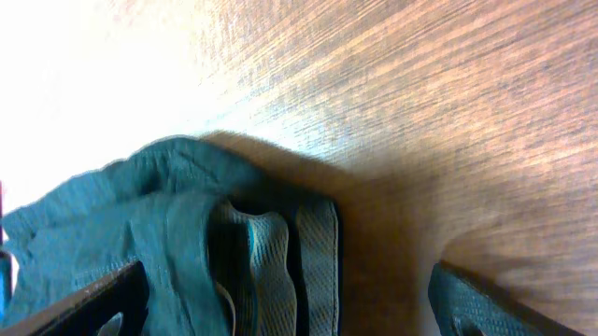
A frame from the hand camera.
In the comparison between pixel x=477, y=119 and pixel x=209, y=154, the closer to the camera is pixel x=477, y=119.
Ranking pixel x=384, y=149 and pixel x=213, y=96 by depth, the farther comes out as pixel x=213, y=96.
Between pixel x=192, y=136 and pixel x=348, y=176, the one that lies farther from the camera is pixel x=192, y=136.
